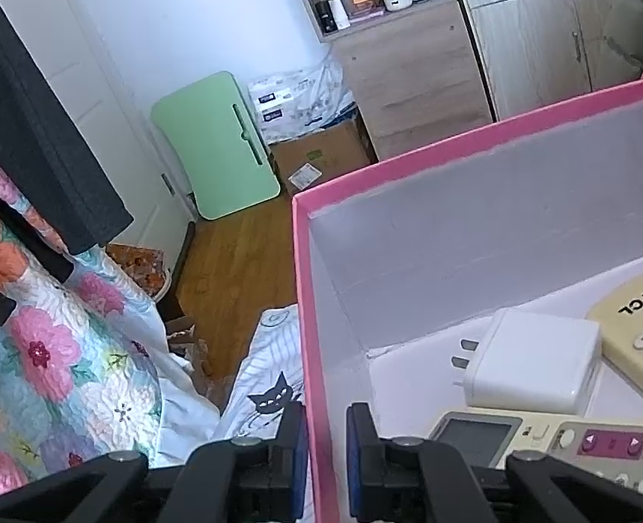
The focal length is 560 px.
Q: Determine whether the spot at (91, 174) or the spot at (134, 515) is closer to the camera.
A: the spot at (134, 515)
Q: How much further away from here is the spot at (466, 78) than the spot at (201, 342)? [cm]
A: about 24.1 cm
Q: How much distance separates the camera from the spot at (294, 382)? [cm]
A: about 31.4 cm
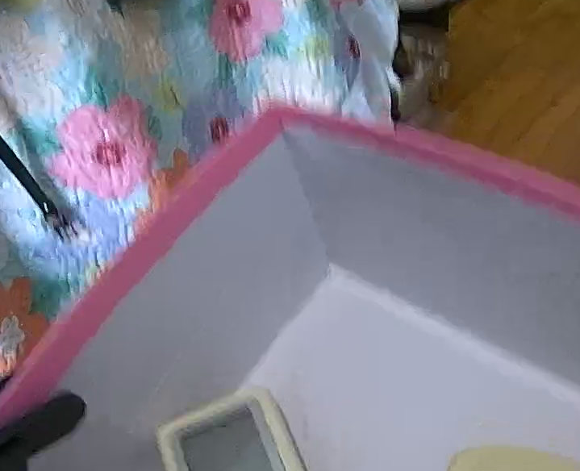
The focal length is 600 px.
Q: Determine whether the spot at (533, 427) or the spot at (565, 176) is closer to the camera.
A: the spot at (533, 427)
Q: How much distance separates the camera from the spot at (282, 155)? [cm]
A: about 24.2 cm
